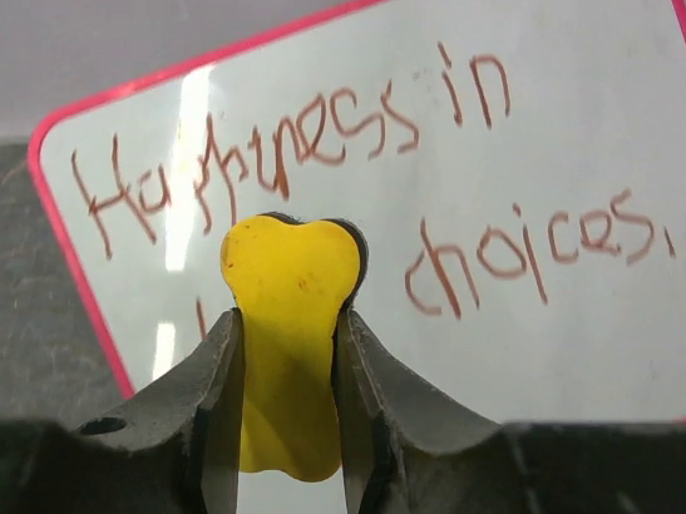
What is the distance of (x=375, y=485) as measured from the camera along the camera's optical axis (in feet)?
0.26

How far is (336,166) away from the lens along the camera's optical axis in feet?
0.91

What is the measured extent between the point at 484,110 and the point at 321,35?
0.09m

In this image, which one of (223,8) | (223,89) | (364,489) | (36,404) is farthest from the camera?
(223,8)

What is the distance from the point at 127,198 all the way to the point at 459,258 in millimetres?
173

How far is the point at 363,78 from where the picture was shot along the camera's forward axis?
279mm

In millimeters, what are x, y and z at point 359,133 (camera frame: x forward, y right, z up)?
(280, 8, 63)

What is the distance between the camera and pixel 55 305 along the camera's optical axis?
1.451 ft

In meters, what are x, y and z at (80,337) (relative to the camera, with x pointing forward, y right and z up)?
(0.421, -0.212, -0.065)

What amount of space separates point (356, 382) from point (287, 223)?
0.168ft

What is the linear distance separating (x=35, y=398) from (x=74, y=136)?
9.45 inches

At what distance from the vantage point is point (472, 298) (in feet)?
0.96

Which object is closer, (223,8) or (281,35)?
(281,35)

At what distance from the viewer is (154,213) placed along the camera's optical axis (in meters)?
0.26

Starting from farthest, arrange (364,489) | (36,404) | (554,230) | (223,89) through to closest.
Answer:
(36,404) → (554,230) → (223,89) → (364,489)

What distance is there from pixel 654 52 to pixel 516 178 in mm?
103

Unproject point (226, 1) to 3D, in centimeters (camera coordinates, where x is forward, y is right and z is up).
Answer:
(46.2, -10.1, 22.1)

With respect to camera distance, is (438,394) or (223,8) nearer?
(438,394)

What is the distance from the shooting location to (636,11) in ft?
0.99

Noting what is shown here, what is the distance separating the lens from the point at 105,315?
26.0 cm

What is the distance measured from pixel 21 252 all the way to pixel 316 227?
45.2 cm

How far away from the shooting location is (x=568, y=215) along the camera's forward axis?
0.981 feet

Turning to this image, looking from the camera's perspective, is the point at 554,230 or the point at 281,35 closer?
the point at 281,35
